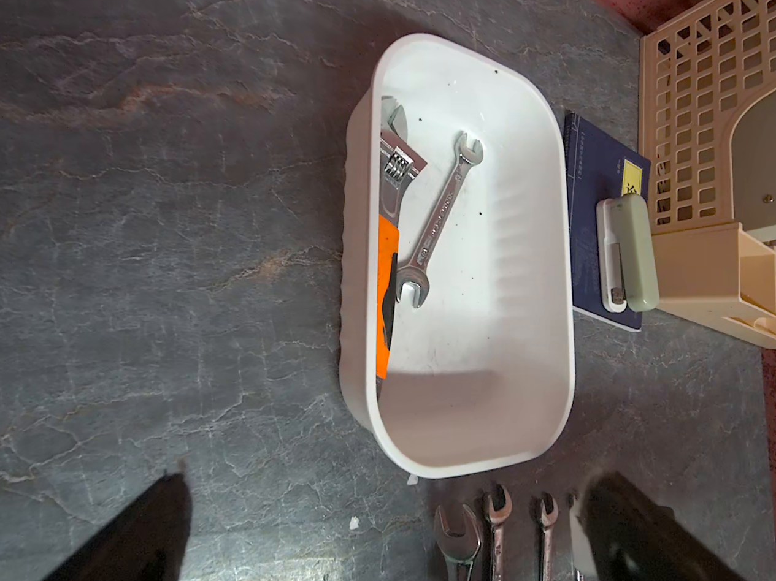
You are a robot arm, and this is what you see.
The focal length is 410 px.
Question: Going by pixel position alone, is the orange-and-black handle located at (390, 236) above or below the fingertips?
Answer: above

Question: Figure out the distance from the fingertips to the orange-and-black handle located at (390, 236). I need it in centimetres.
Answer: around 20.3 cm

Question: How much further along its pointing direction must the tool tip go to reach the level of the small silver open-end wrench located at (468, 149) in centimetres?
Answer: around 28.1 cm

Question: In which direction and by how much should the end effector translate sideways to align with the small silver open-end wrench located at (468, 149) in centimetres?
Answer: 6.7 cm right

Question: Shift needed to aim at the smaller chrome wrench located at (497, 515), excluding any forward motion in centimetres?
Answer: 8.4 cm right / 22.1 cm down

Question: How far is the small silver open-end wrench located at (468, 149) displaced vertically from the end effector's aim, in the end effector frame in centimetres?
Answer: 0.9 cm up

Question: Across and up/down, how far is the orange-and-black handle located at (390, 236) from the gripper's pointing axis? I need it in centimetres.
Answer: 0.2 cm right / 2.9 cm down

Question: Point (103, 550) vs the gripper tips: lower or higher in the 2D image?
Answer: lower

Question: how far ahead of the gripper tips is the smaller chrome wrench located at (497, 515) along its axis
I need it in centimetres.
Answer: around 13.8 cm

